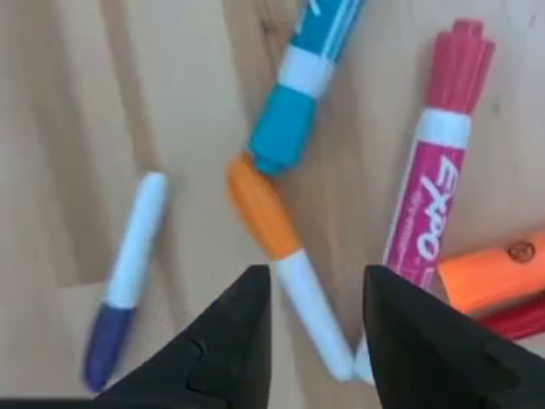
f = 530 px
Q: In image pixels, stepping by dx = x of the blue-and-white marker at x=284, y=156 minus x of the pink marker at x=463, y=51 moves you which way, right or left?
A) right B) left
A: B)
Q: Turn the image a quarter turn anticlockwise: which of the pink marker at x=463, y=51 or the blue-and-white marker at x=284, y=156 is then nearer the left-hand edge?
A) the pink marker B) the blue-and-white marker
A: A)
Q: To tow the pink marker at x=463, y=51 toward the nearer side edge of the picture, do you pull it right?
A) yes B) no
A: A)
